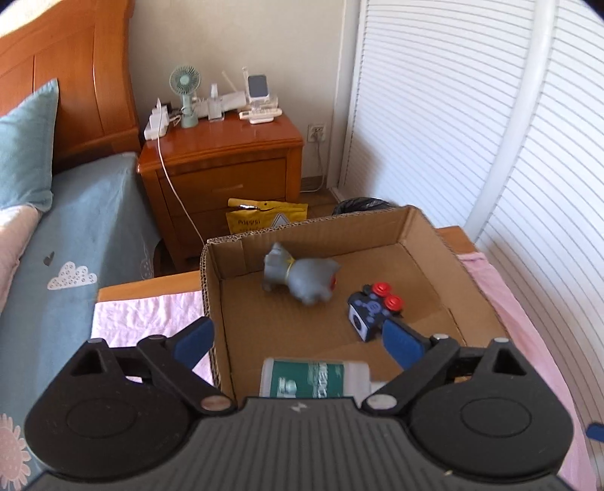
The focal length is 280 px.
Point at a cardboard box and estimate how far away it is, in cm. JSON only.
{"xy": [395, 246], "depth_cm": 36.0}
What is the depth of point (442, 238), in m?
0.284
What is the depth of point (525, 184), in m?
0.409
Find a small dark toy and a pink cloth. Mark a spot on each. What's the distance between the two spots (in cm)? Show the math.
Small dark toy: pixel (372, 306), depth ≈ 25.9 cm
Pink cloth: pixel (122, 323), depth ≈ 27.8 cm
Difference in the image plane ≈ 28.0 cm
Depth difference = 27.8 - 25.9 = 1.9 cm
Straight-line distance = sqrt(difference in the image plane^2 + depth difference^2) = sqrt(28.0^2 + 1.9^2) = 28.1 cm
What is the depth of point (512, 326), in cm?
28.1
